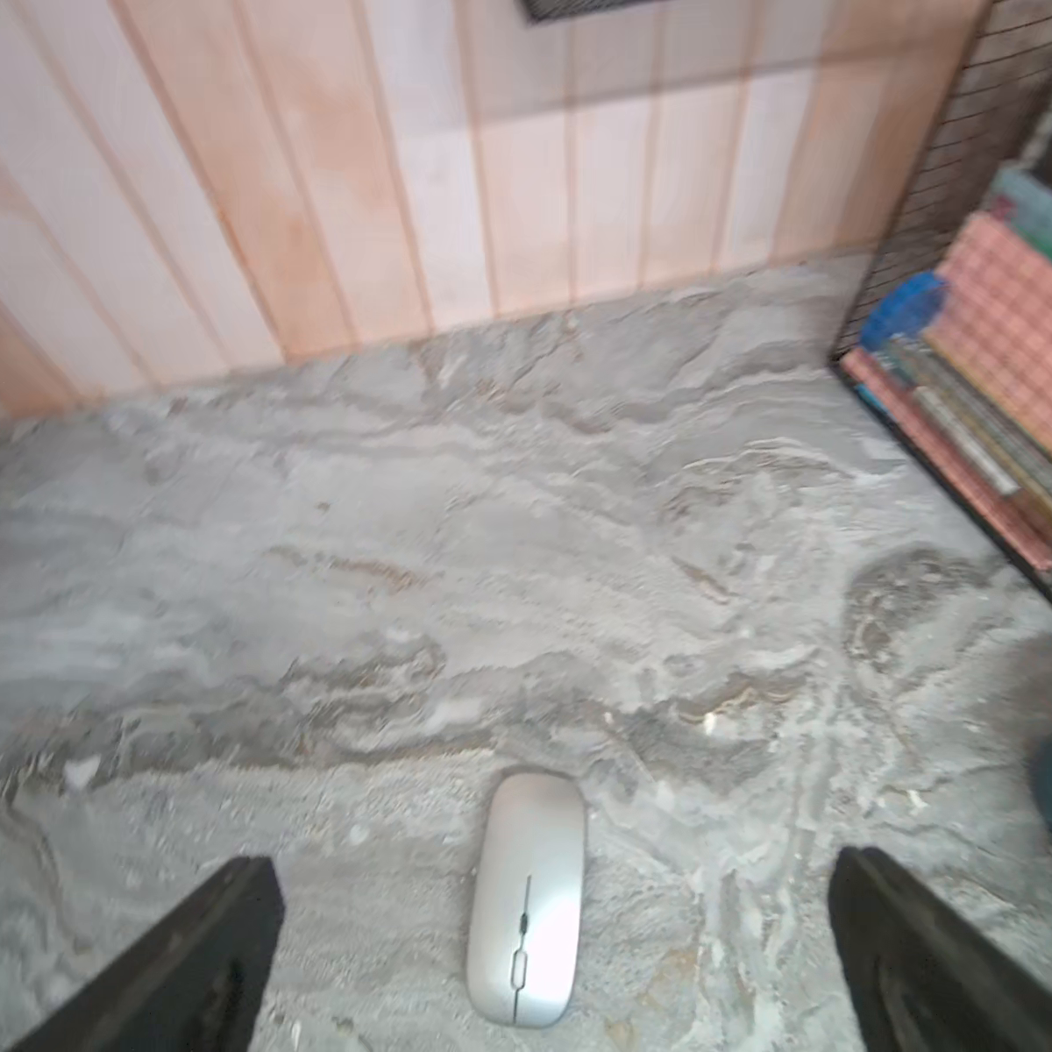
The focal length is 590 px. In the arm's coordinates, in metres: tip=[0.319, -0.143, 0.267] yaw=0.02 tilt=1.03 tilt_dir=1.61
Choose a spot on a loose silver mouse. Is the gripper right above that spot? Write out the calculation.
Loose silver mouse: pixel (529, 901)
Where the gripper would land: (567, 914)
Gap right in the picture ≈ -0.019 m
Gap up in the picture ≈ 0.005 m
Picture right, in the arm's axes = (cos(yaw), sin(yaw)) = (cos(0.02), sin(0.02)) = (1.000, 0.020)
Picture up, in the arm's axes = (-sin(yaw), cos(yaw)) = (-0.020, 1.000)
Move = gap right · picture right + gap up · picture up = -0.019 · (1.000, 0.020) + 0.005 · (-0.020, 1.000) = (-0.019, 0.005) m
Target = tip + move = (0.319, -0.143) + (-0.019, 0.005) = (0.300, -0.138) m
Distance to move = √((-0.019)² + 0.005²) = 0.01965 m
Lined up (within 0.02 m)? 0.01965 < 0.02, so yes
